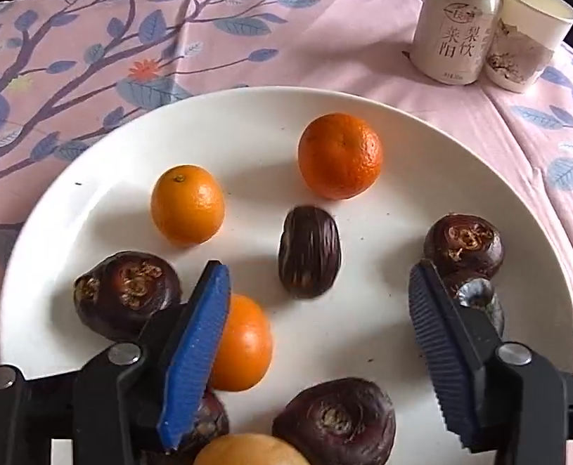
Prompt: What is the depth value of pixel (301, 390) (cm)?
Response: ~17.4 cm

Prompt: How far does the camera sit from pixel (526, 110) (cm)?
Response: ~30.9 cm

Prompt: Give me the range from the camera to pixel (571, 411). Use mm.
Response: ~66 mm

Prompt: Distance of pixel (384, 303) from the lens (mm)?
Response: ~201 mm

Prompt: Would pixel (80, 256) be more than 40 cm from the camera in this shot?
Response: No

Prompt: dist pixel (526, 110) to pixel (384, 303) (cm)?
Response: ~22.8 cm

